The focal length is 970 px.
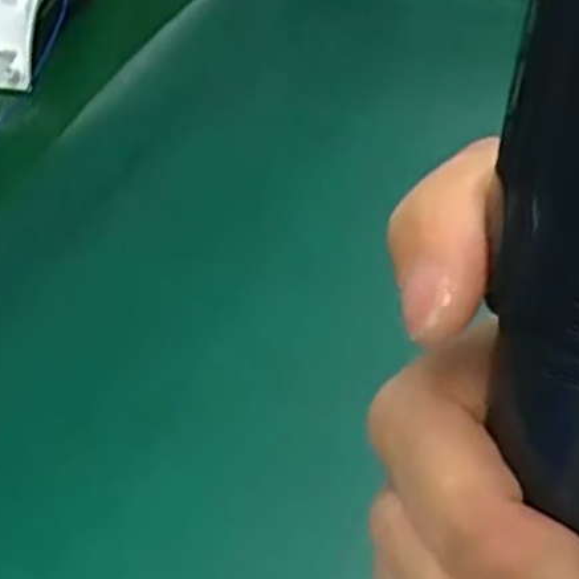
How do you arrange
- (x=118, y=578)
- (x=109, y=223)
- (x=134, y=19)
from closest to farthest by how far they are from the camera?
1. (x=118, y=578)
2. (x=109, y=223)
3. (x=134, y=19)

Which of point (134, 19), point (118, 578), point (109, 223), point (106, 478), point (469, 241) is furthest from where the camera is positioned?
point (134, 19)

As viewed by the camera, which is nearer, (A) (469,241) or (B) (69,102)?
(A) (469,241)

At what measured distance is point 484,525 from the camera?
138 millimetres

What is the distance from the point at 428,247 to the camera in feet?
0.437

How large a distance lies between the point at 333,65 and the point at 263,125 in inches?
2.73

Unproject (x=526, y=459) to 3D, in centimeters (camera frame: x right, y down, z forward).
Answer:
(3.8, 2.7, 15.0)

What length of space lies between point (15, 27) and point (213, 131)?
12.5cm

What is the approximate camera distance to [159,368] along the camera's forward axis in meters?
0.385

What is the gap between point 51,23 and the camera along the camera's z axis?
0.558m

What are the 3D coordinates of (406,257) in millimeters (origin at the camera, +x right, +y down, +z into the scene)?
(16, -4, 135)

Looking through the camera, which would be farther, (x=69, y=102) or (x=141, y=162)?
(x=69, y=102)

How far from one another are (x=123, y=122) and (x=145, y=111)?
1.5 centimetres

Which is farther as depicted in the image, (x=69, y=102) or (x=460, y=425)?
(x=69, y=102)

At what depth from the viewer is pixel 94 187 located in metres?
0.473

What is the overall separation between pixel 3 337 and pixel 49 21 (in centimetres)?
22.9

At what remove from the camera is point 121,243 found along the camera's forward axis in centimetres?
45.3

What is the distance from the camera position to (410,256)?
13.5 cm

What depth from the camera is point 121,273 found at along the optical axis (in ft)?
1.429

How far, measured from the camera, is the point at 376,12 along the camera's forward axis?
1.951 ft

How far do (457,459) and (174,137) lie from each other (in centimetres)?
38.8

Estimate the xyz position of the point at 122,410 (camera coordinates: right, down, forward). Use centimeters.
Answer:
(-6.2, 4.5, 36.5)

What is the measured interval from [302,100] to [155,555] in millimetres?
292
